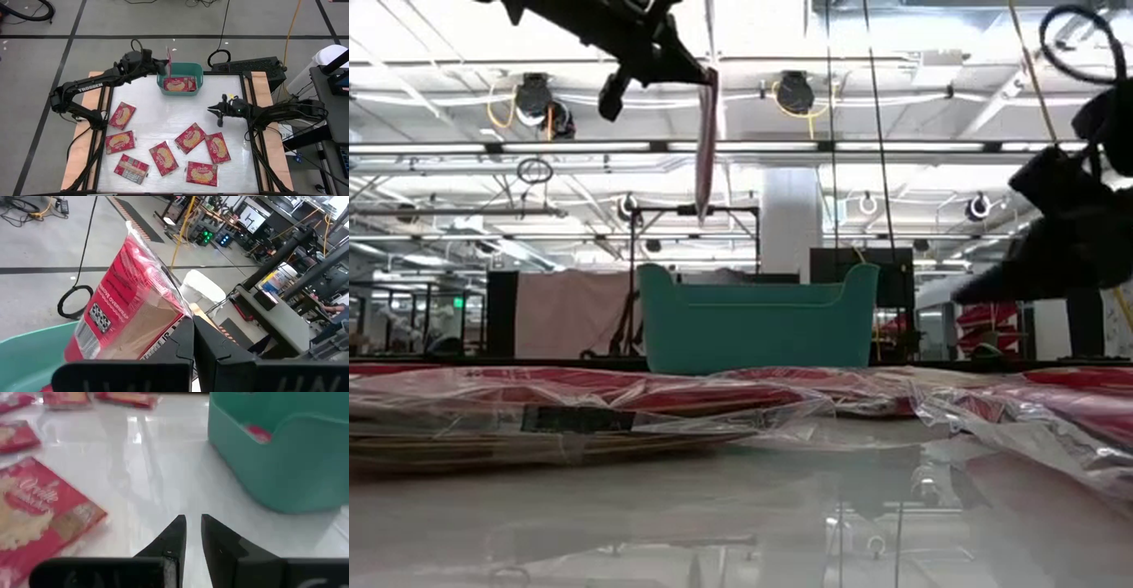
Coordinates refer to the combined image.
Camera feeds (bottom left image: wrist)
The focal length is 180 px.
Need depth of the bag near column 37, row 514 from the camera. Measure in inches. Round it.
Answer: Maybe 7 inches.
How far left/right must the TCP travel to sit in line with the bag near column 37, row 514? Measure in inches. Round it.
Answer: Close to 6 inches left.
